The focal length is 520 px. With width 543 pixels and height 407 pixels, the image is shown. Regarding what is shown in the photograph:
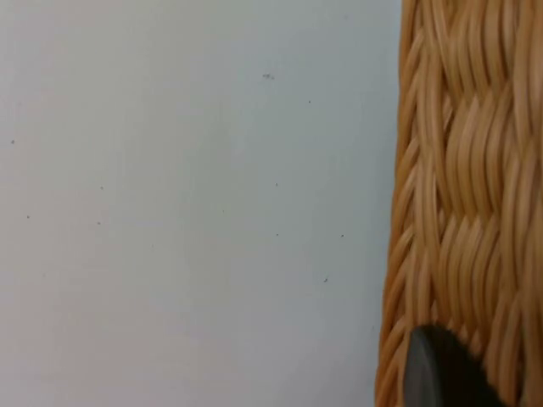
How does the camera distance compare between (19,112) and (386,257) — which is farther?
(386,257)

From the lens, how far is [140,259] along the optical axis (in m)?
0.238

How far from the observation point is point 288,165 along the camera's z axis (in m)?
0.277

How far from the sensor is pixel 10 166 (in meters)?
0.210

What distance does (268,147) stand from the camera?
0.271 metres

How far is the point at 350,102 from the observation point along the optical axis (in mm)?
298

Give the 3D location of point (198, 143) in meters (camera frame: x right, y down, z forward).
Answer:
(-0.036, -0.033, 0.250)

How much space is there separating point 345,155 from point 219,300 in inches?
4.30

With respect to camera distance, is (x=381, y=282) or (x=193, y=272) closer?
(x=193, y=272)

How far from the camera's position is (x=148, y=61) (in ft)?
0.778

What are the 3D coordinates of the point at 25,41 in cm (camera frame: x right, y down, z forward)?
(-10.0, -6.9, 21.1)

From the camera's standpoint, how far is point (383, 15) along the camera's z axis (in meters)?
0.306

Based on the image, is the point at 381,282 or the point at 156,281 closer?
the point at 156,281

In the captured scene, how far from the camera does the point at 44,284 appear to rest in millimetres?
217

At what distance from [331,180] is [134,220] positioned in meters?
0.113

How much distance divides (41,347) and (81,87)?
110 mm

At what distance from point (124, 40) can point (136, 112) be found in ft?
0.103

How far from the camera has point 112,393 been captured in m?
0.233

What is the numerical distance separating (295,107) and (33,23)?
0.423 ft

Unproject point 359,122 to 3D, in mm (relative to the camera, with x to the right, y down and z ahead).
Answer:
(49, -52, 302)

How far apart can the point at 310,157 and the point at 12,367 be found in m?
0.173
